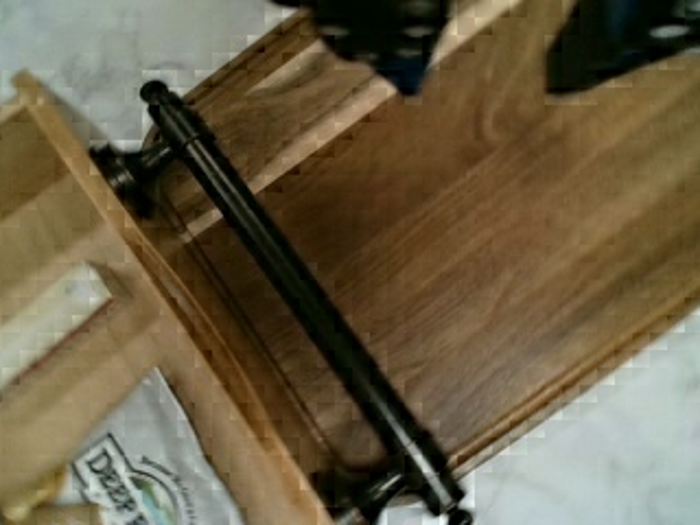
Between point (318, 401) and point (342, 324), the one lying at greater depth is point (318, 401).
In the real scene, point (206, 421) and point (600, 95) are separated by 32.2cm, point to point.
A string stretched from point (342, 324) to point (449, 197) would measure 12.7cm.
